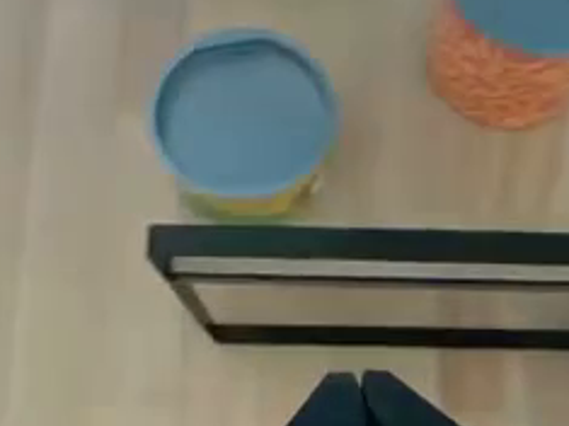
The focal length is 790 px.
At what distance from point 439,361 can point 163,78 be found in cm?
23.0

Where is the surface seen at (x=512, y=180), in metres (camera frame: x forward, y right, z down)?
(0.298, 0.086, -0.012)

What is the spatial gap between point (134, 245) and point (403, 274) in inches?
8.63

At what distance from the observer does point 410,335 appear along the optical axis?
42.5 centimetres

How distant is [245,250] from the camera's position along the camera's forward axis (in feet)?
0.86

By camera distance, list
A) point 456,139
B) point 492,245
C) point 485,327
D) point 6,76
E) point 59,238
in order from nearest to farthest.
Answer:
point 492,245, point 456,139, point 485,327, point 59,238, point 6,76

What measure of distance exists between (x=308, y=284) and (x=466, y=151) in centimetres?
8.0

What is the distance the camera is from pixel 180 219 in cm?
45.2

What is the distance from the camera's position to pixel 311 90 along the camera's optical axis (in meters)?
0.28

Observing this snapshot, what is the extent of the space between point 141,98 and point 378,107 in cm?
21.1

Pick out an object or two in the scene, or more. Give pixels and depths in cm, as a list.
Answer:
- dark frame bar (451, 262): 25.8 cm
- yellow-labelled can (245, 122): 27.9 cm

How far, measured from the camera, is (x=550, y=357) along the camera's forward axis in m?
0.42

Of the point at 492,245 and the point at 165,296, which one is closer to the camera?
the point at 492,245

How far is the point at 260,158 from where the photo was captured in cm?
27.3

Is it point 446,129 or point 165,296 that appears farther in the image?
point 165,296

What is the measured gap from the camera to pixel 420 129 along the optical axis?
0.31m

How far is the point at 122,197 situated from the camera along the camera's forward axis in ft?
1.50

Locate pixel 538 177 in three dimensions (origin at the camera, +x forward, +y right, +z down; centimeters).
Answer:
(29.9, 9.6, -1.3)
